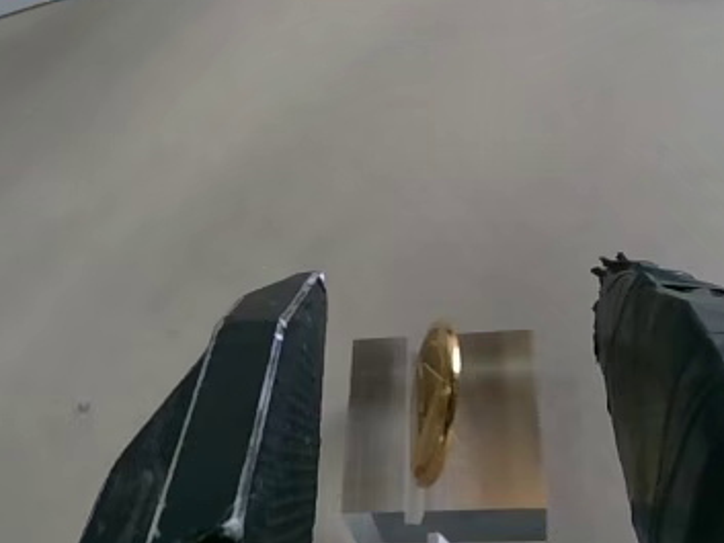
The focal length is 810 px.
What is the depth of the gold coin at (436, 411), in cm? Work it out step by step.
Actual size ≈ 2.4 cm
Edge pixels: (433, 483), (441, 323)
Apparent size = √((441 − 433)² + (483 − 323)²) = 160 px
Depth = focal length × actual size / apparent size = 810 × 2.4 / 160 = 12.2 cm
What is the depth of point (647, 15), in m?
0.20
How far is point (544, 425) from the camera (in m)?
0.13
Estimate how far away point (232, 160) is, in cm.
18.8
